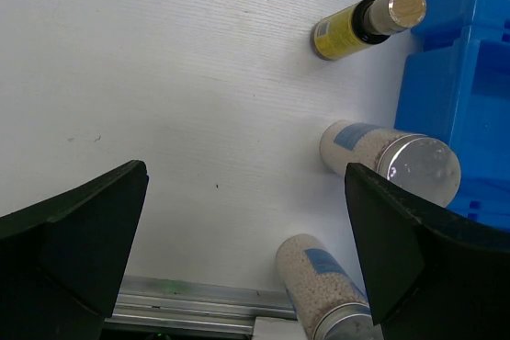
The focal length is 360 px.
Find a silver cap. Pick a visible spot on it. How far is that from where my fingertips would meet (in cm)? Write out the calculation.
Where the fingertips would meet: pixel (243, 170), depth: about 14.9 cm
Silver cap: pixel (417, 163), depth: about 25.1 cm
Forward = object depth - fingertip depth = 25.1 - 14.9 = 10.2 cm
Right of the fingertips: about 11.8 cm
Down from the fingertips: about 0.7 cm
Total distance = sqrt(forward^2 + right^2 + down^2) = sqrt(10.2^2 + 11.8^2 + 0.7^2) = 15.6 cm
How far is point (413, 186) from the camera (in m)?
0.252
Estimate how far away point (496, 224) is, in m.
0.306
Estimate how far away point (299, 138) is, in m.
0.390
